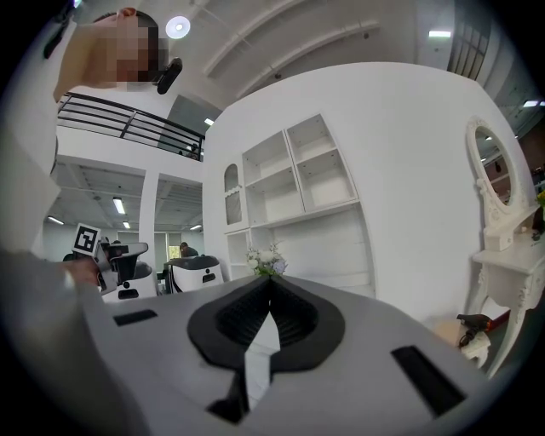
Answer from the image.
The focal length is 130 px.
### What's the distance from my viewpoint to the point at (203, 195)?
approx. 200.8 centimeters

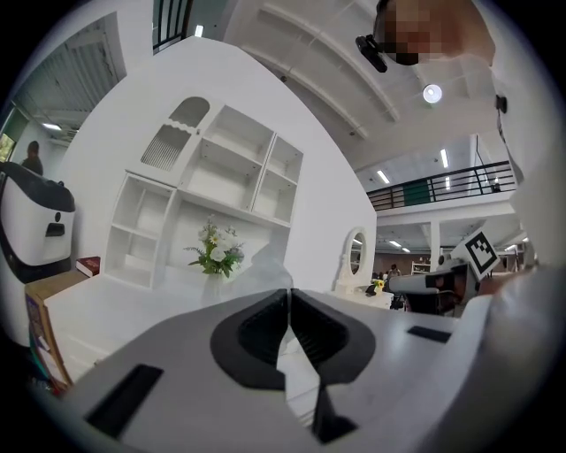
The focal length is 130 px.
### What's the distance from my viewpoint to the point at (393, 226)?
approx. 365.7 centimeters

